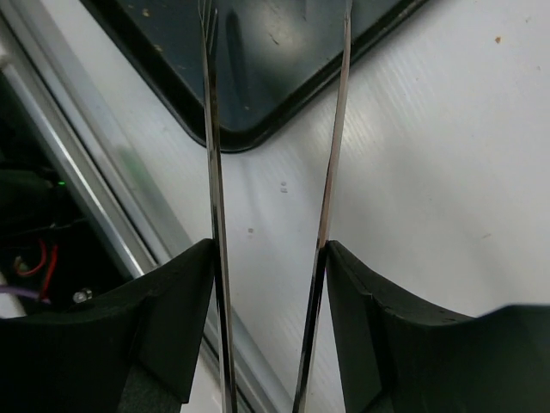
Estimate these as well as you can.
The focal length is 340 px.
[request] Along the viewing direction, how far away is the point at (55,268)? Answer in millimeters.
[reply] About 271 millimeters.
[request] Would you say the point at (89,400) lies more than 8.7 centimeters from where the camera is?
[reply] no
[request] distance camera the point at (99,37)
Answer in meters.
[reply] About 0.248 meters from the camera.
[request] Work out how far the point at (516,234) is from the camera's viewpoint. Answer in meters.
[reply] Its depth is about 0.224 meters.
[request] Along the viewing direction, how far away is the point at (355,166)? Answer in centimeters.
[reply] Looks like 23.4 centimeters.
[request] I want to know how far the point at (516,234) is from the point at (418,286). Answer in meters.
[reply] Roughly 0.073 meters.
